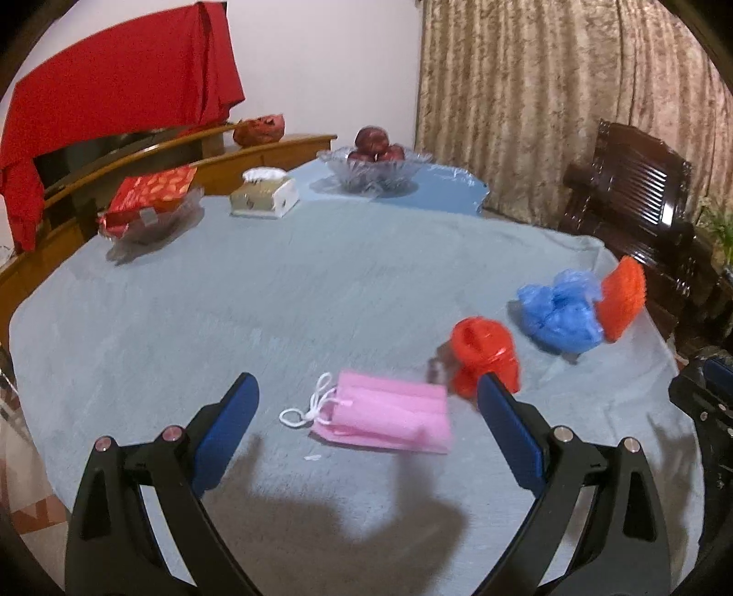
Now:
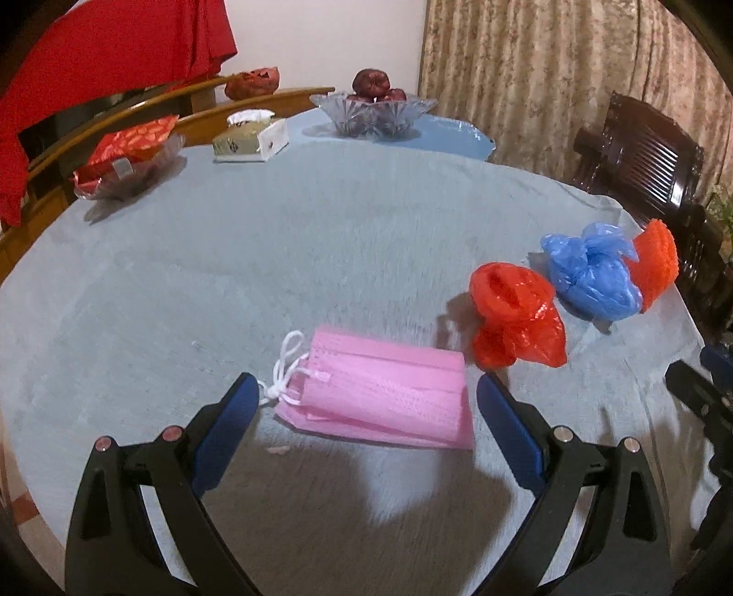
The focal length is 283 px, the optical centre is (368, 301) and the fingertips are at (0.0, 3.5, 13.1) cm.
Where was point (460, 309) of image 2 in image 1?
[446, 353]
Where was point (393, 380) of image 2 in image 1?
[397, 405]
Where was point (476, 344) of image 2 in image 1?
[456, 380]
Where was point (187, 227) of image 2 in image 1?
[216, 280]
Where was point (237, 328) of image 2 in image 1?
[271, 372]
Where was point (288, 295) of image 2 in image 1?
[311, 344]
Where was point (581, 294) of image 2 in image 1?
[548, 334]
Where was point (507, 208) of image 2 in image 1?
[492, 262]
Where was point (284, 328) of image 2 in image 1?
[310, 371]
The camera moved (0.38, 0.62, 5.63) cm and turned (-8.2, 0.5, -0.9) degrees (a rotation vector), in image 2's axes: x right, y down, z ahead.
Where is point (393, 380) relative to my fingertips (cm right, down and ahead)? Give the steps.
In image 1: (397, 405)
Lens distortion: too large to triangulate
Depth by eye ≈ 11.4 cm
Right of the camera = (x − centre x) × depth / focal length = (393 − 368) × 11.4 / 283 = 1.0 cm
Down from the camera = (y − centre y) × depth / focal length = (380 − 301) × 11.4 / 283 = 3.2 cm
Offset = (right, down, depth) − fingertips = (1.0, 3.2, 11.4) − (0.0, 3.5, 13.1) = (1.0, -0.3, -1.7) cm
If I closed now, would that point be between the fingertips? yes
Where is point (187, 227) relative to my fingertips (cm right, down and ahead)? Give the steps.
In image 1: (216, 280)
Lens distortion: too large to triangulate
Depth by eye ≈ 25.7 cm
Right of the camera ≈ -20.1 cm
Down from the camera ≈ -8.1 cm
Offset = (right, down, depth) − fingertips = (-20.1, -8.1, 25.7) − (0.0, 3.5, 13.1) = (-20.1, -11.6, 12.6) cm
If I closed now, would that point be between the fingertips? no
